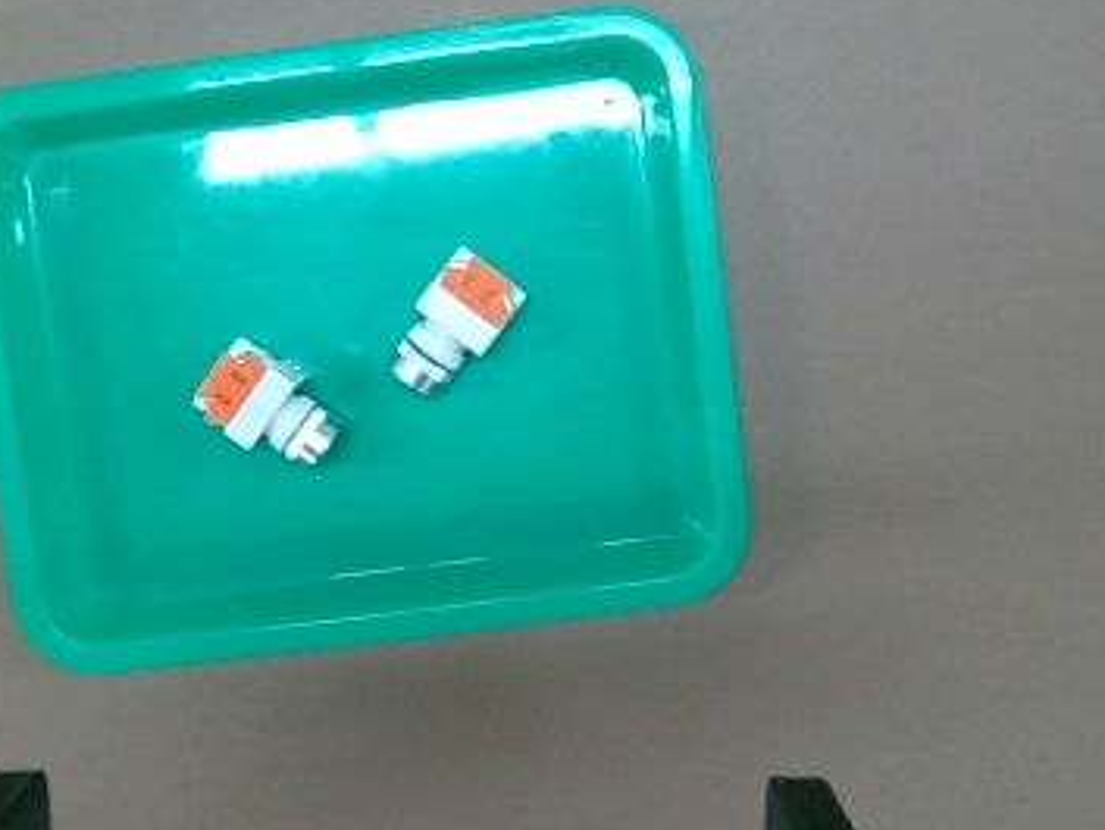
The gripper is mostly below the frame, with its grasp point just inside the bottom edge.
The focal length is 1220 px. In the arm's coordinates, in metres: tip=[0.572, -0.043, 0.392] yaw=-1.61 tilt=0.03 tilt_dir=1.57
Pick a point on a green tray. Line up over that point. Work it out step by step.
Green tray: at (161, 214)
Spot straight below the gripper: (490, 403)
Offset right in the picture: about -0.151 m
Offset up in the picture: about 0.090 m
Picture right, in the arm's axes = (cos(yaw), sin(yaw)) = (cos(-1.61), sin(-1.61)) = (-0.039, -0.999)
Picture up, in the arm's axes = (-sin(yaw), cos(yaw)) = (0.999, -0.039)
Move = offset right * picture right + offset up * picture up = -0.151 * (-0.039, -0.999) + 0.090 * (0.999, -0.039) = (0.096, 0.147) m
Goal = tip + move = (0.572, -0.043) + (0.096, 0.147) = (0.668, 0.104) m
Length of the move = sqrt(0.096^2 + 0.147^2) = 0.176 m
Lined up before the move (within 0.02 m)? 0.176 >= 0.02, so no
